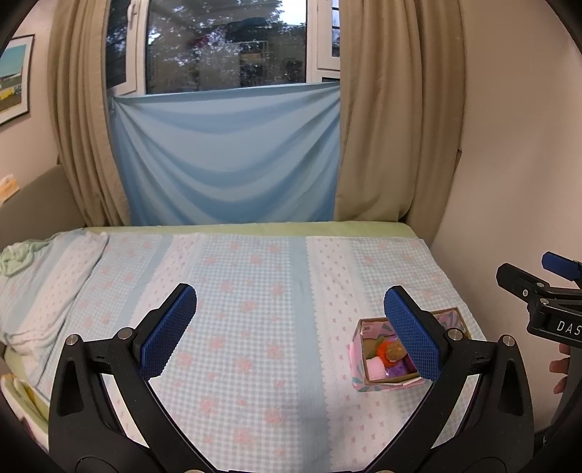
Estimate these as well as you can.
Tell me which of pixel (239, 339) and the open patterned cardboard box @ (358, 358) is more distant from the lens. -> pixel (239, 339)
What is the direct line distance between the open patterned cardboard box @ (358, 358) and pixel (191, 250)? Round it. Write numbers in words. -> seventy-three centimetres
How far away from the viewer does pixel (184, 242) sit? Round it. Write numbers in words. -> eighty-nine centimetres
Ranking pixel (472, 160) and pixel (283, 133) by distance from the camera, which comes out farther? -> pixel (283, 133)
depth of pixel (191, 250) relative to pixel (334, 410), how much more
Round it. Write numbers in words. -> forty-seven centimetres
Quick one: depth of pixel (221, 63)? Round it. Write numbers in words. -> seventy-six centimetres
